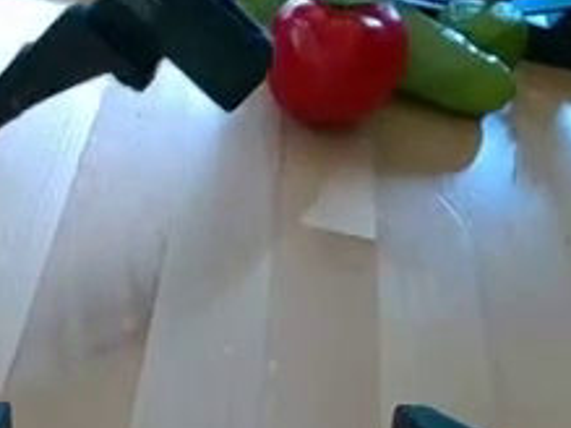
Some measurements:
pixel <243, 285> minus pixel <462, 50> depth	-11.2 centimeters
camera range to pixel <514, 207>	43.9 centimeters
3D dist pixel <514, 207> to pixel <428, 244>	6.0 centimeters
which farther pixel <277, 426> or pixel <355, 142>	pixel <355, 142>
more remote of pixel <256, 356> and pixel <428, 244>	pixel <428, 244>
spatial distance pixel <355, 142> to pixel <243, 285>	12.5 centimeters
